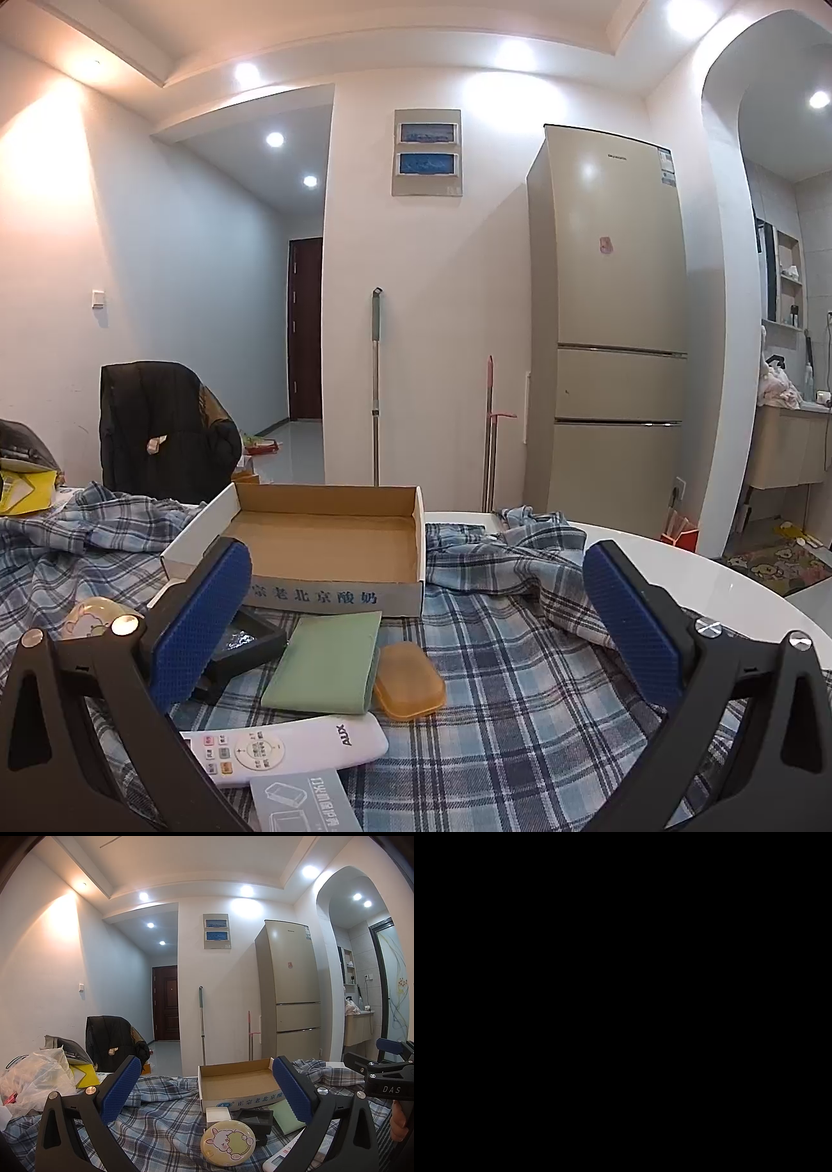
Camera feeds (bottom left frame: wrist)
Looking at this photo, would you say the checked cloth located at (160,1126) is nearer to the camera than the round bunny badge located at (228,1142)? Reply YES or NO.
NO
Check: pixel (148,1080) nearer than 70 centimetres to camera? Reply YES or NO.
YES
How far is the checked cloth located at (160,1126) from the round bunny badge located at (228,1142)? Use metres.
About 0.137 metres
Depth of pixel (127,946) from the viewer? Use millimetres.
About 2767 millimetres
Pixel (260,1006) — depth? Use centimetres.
About 175.2 centimetres
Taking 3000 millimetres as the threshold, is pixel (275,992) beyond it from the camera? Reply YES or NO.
NO
